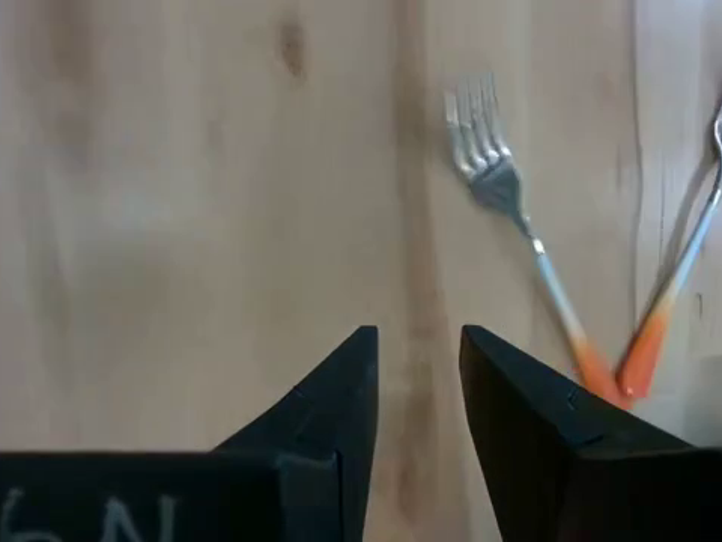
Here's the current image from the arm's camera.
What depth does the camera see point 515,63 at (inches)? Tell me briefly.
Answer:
Roughly 7 inches.
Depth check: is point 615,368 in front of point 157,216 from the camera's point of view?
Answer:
No.
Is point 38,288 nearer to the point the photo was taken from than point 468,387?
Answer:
No.
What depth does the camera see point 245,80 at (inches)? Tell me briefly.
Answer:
6 inches, roughly.
